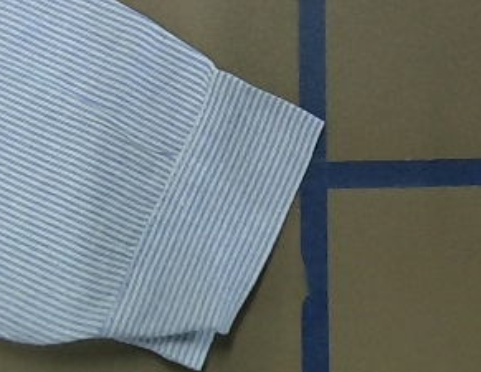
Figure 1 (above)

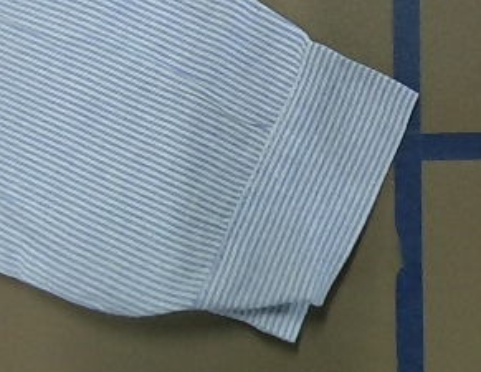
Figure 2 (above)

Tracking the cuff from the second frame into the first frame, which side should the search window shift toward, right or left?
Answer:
left
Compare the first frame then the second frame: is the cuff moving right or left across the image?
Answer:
right
